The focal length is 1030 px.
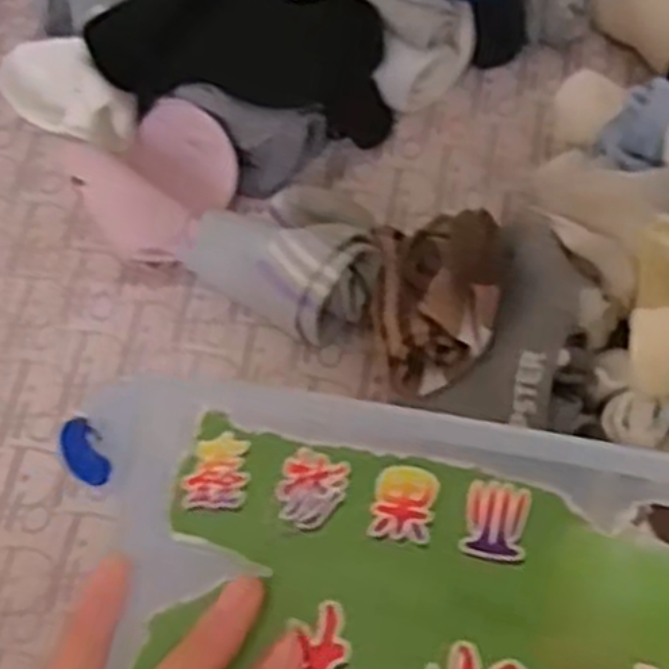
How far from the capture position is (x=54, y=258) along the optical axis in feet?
1.899

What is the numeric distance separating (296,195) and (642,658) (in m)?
0.352

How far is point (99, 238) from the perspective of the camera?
58.0 centimetres

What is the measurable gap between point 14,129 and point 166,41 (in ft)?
0.364

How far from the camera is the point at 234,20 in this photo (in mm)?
597

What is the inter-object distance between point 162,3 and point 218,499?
38.2 centimetres

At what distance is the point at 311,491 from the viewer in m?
0.294

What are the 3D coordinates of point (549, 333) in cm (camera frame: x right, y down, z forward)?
(9.8, 0.0, 47.0)

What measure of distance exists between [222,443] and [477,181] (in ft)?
1.111

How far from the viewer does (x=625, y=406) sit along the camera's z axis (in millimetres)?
453

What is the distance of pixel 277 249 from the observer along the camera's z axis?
529 millimetres

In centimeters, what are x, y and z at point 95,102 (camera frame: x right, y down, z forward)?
(-13.0, -12.5, 57.2)

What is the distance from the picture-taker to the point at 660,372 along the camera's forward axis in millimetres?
444

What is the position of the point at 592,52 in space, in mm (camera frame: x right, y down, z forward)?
(158, -172, 651)

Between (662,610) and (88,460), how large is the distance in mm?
192

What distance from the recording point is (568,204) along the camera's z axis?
1.667 feet

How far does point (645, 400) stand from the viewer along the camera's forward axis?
0.450 m
